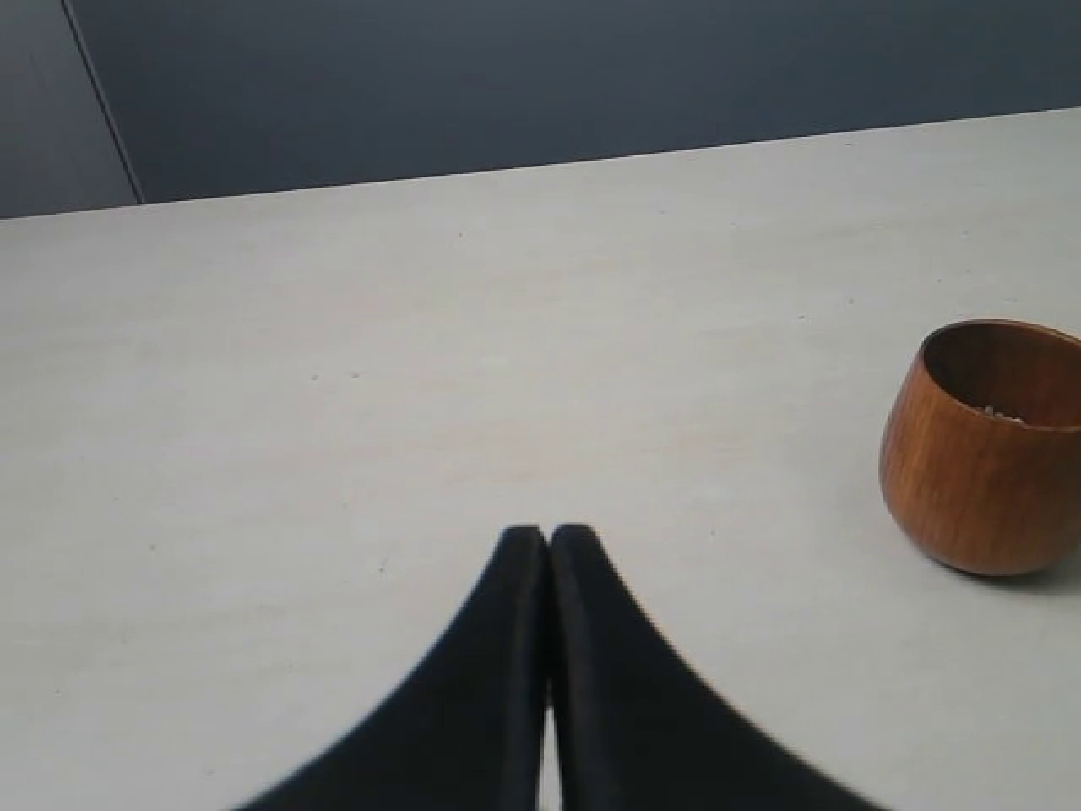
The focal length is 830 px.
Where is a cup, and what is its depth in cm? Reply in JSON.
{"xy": [985, 457], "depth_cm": 27.5}
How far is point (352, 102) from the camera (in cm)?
90.5
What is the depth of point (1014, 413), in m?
0.33
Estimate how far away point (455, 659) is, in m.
0.08
